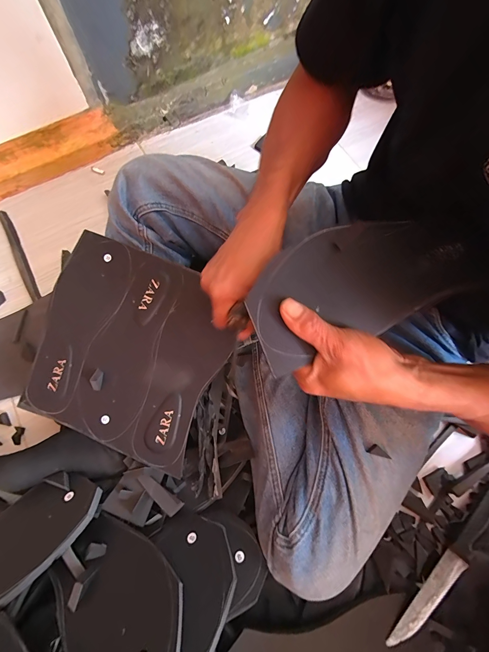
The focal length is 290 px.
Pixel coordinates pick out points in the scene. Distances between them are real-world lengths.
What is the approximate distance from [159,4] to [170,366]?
2.142ft

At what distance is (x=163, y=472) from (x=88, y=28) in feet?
2.477

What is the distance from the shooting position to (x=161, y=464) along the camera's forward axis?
1.231ft

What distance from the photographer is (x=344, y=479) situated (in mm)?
313

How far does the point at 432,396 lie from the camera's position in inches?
8.74

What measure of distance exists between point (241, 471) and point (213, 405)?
0.097 meters

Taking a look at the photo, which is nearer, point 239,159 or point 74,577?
point 74,577

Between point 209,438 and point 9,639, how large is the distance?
0.253 meters

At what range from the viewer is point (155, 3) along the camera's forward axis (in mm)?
518

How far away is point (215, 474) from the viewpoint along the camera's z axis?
0.382m

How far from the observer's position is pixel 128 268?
40.3 centimetres

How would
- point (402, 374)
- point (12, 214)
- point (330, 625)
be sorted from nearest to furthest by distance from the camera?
point (402, 374), point (330, 625), point (12, 214)

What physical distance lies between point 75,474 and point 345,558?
34.4 cm

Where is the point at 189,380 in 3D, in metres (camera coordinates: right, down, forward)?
(-0.073, 0.073, 0.385)

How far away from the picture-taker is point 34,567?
0.305 m

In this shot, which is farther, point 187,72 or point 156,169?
point 187,72

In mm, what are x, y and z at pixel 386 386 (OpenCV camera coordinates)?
(108, 46, 219)

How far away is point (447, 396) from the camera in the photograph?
223 mm

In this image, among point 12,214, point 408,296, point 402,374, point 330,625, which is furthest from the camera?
point 12,214

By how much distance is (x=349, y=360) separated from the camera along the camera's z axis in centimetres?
22.2

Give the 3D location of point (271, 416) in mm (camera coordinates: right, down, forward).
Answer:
(35, 119, 379)

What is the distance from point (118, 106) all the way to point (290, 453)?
2.463ft
